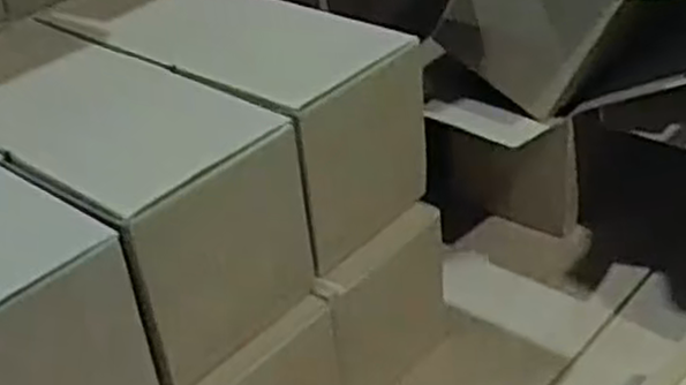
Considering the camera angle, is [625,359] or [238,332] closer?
[238,332]

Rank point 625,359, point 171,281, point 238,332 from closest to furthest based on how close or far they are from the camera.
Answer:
point 171,281, point 238,332, point 625,359

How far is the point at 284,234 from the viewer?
40.2cm

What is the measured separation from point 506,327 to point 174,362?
0.23 metres

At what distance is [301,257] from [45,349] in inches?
5.31

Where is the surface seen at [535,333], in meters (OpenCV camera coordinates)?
(0.116, 0.085, 0.529)

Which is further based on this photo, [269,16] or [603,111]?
[603,111]

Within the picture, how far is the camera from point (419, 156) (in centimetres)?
48.1

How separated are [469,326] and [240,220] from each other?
0.698ft

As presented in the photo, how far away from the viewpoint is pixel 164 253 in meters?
0.35

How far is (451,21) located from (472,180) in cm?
12.7

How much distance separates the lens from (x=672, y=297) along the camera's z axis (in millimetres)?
545

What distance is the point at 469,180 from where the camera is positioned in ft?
2.06

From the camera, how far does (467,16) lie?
0.54m

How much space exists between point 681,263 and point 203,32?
32.6 cm

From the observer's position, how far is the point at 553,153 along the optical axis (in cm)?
57.2

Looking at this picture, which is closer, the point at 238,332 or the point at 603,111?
the point at 238,332

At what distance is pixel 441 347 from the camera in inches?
20.65

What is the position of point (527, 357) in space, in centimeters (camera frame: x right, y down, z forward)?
(10.8, 9.7, 51.5)

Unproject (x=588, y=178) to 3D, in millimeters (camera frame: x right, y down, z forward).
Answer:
(167, -10, 598)

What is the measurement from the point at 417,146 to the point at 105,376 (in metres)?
0.21

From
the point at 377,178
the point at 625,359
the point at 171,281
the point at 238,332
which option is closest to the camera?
the point at 171,281

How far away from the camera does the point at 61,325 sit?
1.060ft
